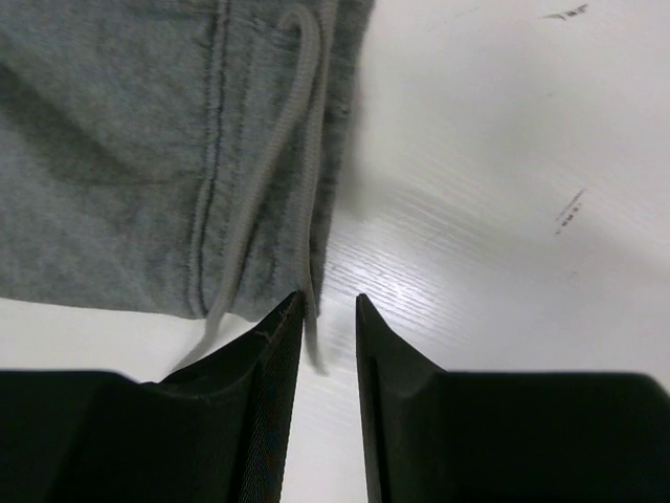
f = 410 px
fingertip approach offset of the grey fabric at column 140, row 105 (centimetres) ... 5.9
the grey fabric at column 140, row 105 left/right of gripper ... left
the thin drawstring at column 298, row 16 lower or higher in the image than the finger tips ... higher
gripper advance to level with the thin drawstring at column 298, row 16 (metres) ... 0.066
